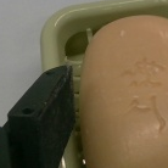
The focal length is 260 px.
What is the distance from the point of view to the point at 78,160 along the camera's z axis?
92 millimetres

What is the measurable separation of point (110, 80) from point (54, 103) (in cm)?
1.8

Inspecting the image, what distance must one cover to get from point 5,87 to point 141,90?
0.101m

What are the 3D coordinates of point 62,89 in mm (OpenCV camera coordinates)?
(-6, 2, 84)

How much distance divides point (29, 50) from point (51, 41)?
0.040 metres

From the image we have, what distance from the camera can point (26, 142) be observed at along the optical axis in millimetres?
69

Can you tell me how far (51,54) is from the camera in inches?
5.04

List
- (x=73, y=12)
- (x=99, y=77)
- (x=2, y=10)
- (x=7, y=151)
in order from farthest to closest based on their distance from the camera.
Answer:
(x=2, y=10)
(x=73, y=12)
(x=99, y=77)
(x=7, y=151)

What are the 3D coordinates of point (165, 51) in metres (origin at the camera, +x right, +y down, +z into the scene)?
(0.026, -0.010, 0.083)

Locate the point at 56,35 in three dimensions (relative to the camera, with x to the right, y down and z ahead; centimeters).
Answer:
(-1.3, -2.4, 13.4)

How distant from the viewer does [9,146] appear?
6.7 centimetres

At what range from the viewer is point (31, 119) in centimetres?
6.8

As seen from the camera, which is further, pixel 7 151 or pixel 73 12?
pixel 73 12

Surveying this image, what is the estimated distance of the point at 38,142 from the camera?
0.069 meters

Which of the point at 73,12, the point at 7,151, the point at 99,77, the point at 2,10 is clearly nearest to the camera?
the point at 7,151

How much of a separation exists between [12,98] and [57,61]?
1.65 inches

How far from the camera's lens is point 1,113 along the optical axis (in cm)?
15.1

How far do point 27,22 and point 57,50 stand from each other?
2.17 inches

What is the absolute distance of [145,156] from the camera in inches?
2.75

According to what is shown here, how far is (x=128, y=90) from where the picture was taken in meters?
0.078

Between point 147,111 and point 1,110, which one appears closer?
point 147,111

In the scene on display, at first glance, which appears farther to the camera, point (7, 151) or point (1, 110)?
point (1, 110)
